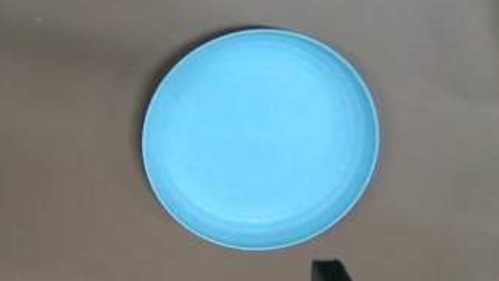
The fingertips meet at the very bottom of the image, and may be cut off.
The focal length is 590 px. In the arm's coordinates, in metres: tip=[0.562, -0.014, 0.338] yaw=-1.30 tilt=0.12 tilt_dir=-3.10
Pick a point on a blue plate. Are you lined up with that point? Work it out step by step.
Blue plate: pixel (260, 139)
Spot straight below the gripper: (173, 31)
Offset right in the image ≈ 0.074 m
Offset up in the image ≈ -0.095 m
Image right, in the arm's axes = (cos(yaw), sin(yaw)) = (cos(-1.30), sin(-1.30)) = (0.267, -0.964)
Image up, in the arm's axes = (-sin(yaw), cos(yaw)) = (0.964, 0.267)
Move = offset right · image right + offset up · image up = 0.074 · (0.267, -0.964) + (-0.095) · (0.964, 0.267) = (-0.072, -0.097) m
Goal = tip + move = (0.562, -0.014) + (-0.072, -0.097) = (0.490, -0.111) m
Distance to move = √((-0.072)² + (-0.097)²) = 0.121 m
Lined up (within 0.02 m)? 0.121 ≥ 0.02, so no
